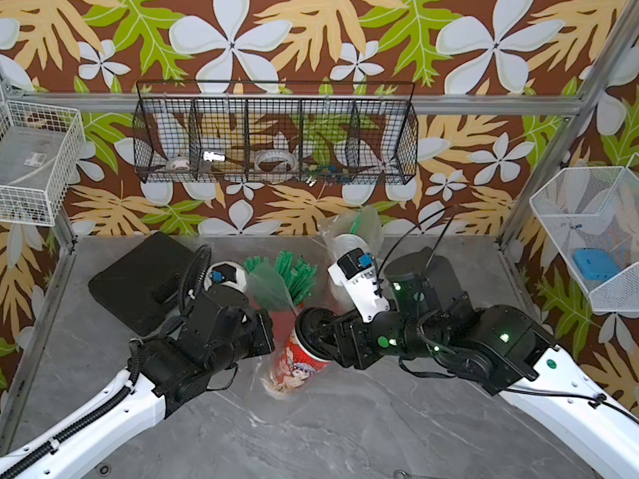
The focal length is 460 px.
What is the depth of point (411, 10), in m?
0.826
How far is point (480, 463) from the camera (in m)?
0.866
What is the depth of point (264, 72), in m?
0.910
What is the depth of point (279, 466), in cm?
86.2
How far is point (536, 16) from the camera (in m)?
0.836
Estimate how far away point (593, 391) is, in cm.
43.6
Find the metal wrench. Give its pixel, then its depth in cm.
(400, 476), 84.9 cm
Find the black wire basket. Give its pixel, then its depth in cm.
(338, 131), 98.3 cm
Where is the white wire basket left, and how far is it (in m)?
(13, 160), 0.868 m
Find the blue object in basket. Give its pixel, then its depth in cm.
(599, 265), 82.0 cm
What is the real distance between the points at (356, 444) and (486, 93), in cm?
76.5
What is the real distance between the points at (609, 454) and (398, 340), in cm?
22.1
